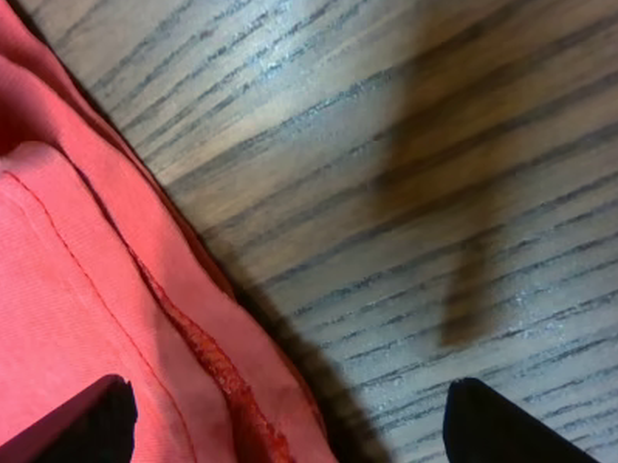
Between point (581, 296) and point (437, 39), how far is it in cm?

5.7 cm

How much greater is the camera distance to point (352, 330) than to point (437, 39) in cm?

2.4 cm

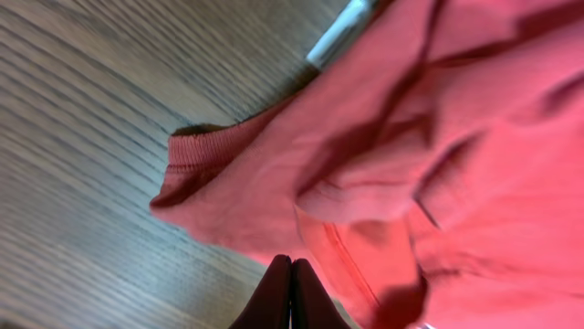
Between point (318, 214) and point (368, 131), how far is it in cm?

4.5 cm

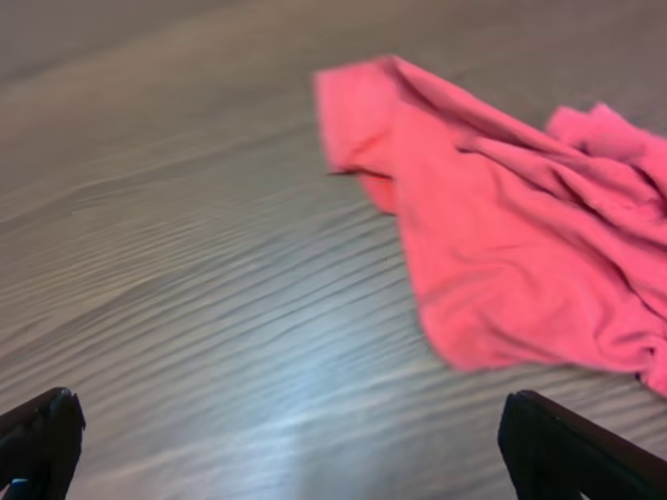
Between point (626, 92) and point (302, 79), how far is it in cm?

25.2 cm

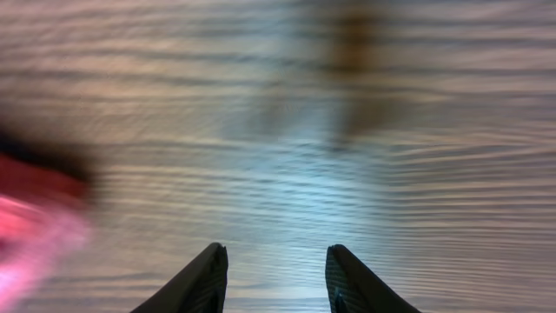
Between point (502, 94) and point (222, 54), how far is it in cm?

10.0 cm

